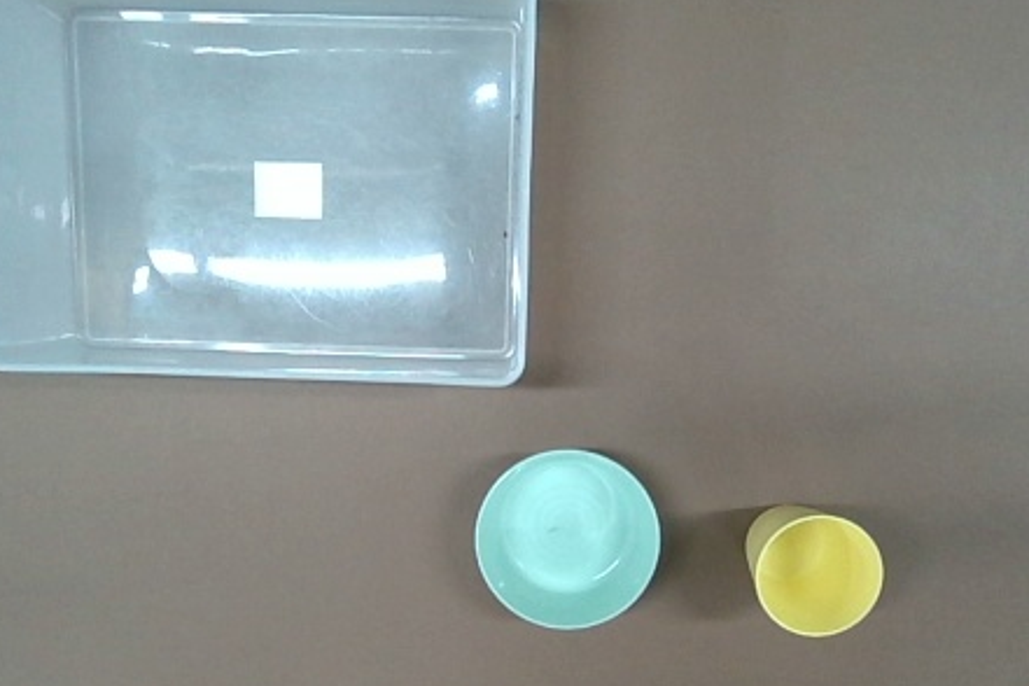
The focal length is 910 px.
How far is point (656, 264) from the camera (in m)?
0.599
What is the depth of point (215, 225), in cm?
59.9
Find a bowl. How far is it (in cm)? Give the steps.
Position in the image: (570, 540)
Edge pixels: (474, 540), (661, 540)
Apparent size = 661 - 474 = 187 px
Real size: about 12.4 cm
Distance = focal length * real size / apparent size = 910 * 12.4 / 187 = 60.3 cm
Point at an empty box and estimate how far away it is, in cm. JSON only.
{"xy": [12, 171], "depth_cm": 54.1}
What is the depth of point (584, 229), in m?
0.596
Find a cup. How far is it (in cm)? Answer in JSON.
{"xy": [817, 568], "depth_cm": 60.6}
